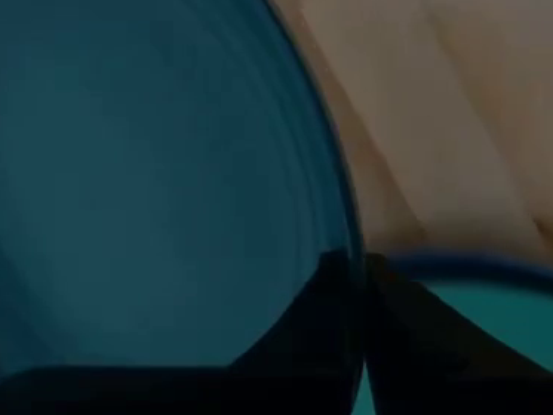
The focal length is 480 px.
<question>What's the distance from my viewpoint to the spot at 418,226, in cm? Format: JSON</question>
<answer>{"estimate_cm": 22.9}</answer>
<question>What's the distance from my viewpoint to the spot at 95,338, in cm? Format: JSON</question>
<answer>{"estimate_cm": 17.3}</answer>
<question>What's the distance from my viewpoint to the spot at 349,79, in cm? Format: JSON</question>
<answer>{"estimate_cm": 22.3}</answer>
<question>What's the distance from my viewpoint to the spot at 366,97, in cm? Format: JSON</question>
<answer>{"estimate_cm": 22.1}</answer>
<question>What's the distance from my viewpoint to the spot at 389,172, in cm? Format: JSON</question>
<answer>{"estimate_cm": 22.8}</answer>
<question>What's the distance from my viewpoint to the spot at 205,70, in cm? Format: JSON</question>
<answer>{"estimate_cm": 13.0}</answer>
